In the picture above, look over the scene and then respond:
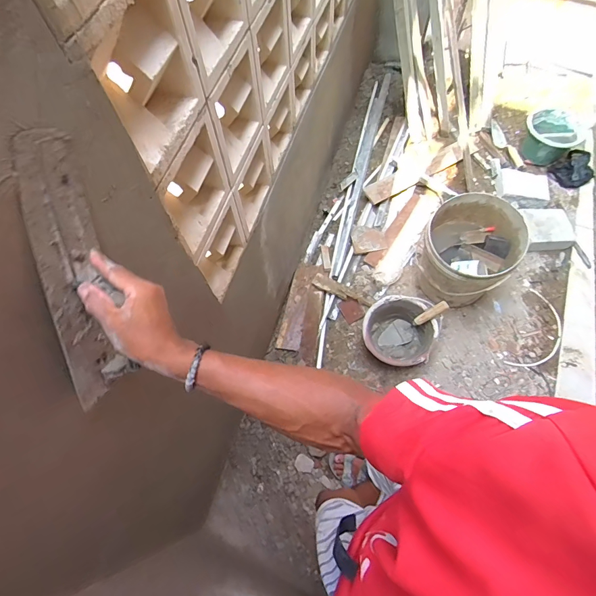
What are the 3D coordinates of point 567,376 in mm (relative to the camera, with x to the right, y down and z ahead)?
(930, 272, 1304)

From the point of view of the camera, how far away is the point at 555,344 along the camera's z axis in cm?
134.7

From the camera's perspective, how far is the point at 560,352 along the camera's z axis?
4.424ft

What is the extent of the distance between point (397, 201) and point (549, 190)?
63.1 centimetres

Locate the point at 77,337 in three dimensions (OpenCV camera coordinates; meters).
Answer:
(-0.242, 0.043, 0.414)

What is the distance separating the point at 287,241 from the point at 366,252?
38.0cm

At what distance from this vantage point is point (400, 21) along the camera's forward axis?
53.41 inches

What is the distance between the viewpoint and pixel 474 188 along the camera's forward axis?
5.268ft

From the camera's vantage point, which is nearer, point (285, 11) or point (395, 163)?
point (285, 11)

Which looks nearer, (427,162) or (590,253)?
(590,253)

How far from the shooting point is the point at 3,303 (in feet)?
1.154

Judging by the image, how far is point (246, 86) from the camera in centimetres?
72.8

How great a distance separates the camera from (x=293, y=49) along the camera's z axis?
0.890 m

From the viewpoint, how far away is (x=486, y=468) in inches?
8.26

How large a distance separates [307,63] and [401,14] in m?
0.585

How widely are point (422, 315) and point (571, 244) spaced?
0.757 metres

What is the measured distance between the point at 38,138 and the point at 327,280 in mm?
1190

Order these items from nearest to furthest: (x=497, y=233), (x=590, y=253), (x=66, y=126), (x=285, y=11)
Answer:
(x=66, y=126) → (x=285, y=11) → (x=497, y=233) → (x=590, y=253)

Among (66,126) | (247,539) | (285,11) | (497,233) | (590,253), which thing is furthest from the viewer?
(590,253)

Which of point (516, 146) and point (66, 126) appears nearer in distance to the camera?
point (66, 126)

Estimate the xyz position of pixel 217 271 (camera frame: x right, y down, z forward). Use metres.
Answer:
(-0.181, -0.059, 0.855)

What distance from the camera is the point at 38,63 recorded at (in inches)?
12.43

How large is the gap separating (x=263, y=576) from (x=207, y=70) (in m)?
1.265
